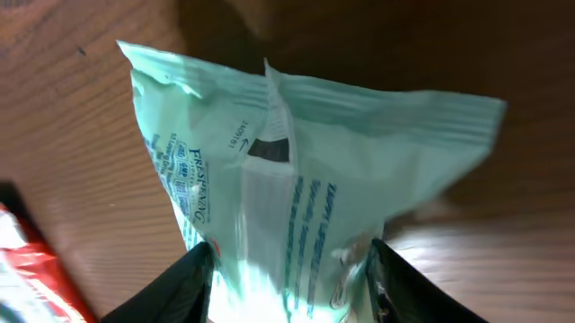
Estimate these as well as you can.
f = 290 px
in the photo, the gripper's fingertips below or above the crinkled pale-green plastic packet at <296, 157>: below
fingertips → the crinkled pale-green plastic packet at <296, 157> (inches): 1.7
